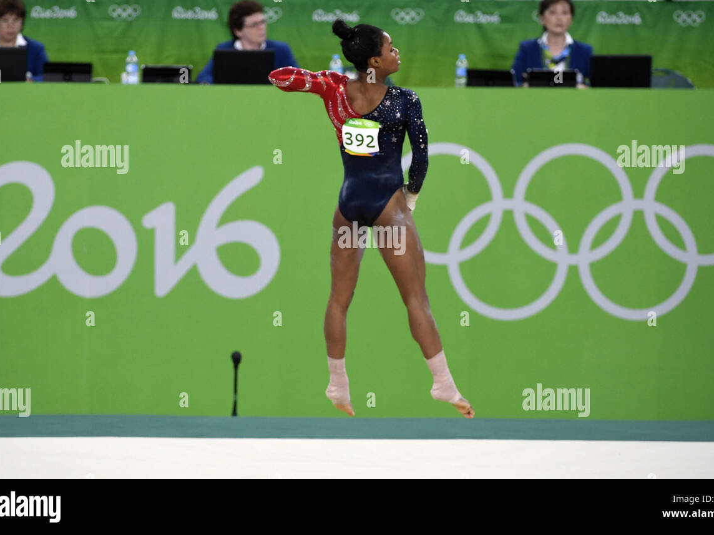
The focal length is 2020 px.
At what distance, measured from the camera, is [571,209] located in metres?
14.2

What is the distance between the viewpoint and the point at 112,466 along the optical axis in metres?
10.7

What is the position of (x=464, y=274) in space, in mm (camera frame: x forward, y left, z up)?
(14096, -746, -50)

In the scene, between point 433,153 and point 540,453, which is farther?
point 433,153

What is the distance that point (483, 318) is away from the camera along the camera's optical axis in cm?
1413

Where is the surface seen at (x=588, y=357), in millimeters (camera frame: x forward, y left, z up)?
(14129, -1620, -630)

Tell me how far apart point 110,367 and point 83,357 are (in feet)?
0.65

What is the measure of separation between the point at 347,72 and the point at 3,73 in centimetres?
342

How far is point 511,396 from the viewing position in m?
14.2

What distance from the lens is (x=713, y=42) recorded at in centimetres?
1940

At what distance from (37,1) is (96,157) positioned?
18.0ft

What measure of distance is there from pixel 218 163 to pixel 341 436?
224cm

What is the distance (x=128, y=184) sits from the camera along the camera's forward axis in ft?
46.1

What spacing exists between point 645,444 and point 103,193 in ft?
13.9

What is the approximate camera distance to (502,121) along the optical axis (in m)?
14.1

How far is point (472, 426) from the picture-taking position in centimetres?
1381

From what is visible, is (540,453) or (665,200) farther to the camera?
(665,200)

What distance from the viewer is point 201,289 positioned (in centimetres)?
1406

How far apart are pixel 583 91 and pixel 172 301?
322 cm

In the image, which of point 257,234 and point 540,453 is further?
point 257,234

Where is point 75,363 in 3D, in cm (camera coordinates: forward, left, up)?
(1401, 195, -66)
